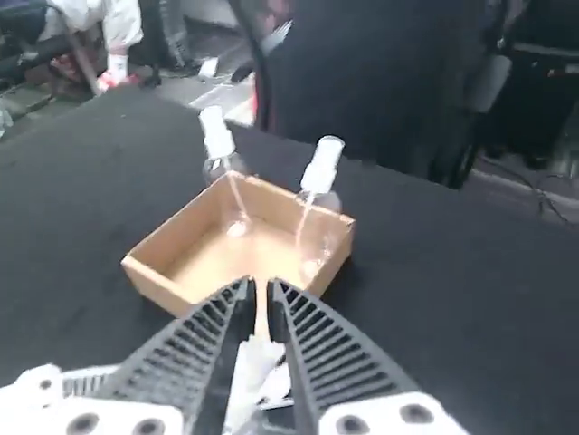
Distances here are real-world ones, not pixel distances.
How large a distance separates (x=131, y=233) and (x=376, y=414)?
415 millimetres

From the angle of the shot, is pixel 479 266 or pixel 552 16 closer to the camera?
pixel 479 266

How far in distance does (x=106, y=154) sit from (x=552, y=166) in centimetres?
150.0

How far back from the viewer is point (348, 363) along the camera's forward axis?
0.09 m

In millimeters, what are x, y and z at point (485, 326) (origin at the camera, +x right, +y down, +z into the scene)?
(157, 90, 340)

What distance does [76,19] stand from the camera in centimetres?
155.3

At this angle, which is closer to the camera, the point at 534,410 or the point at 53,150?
the point at 534,410

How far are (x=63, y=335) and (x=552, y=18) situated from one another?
1585 millimetres

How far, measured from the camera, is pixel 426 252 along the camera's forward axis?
0.39 m

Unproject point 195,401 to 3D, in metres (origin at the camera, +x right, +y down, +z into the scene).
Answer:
(-0.020, 0.037, 0.082)

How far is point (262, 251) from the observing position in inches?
16.31

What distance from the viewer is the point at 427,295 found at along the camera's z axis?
36.1 centimetres

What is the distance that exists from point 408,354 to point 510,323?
92mm

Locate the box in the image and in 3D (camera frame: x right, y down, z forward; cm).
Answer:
[155, 263], at (-13.5, 4.3, 39.1)

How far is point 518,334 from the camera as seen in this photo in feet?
1.09

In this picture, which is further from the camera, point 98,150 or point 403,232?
point 98,150

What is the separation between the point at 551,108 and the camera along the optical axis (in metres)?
1.43

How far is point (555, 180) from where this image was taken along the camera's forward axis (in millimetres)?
1428
